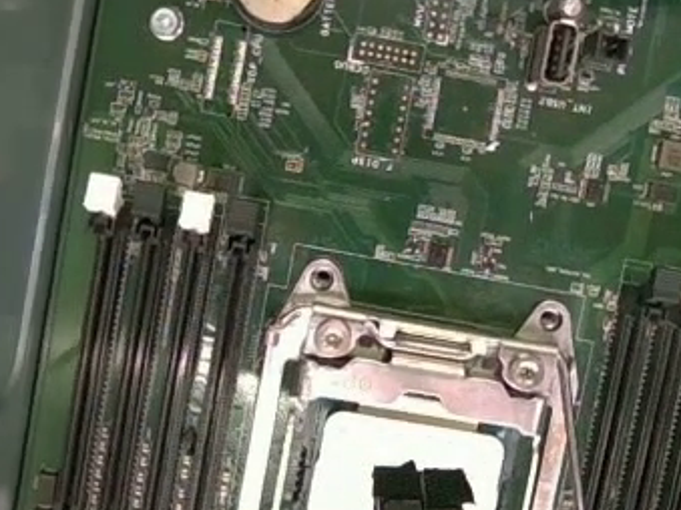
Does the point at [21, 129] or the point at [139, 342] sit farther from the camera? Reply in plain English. The point at [139, 342] sits farther back.
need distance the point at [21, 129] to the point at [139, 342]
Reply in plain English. Just about 2.3 in.
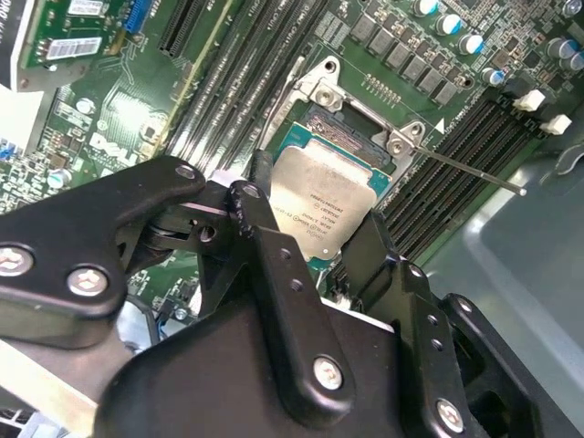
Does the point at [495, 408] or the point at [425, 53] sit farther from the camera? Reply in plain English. The point at [425, 53] sits farther back.
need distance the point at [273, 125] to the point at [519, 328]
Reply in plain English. Just about 5.9 in.
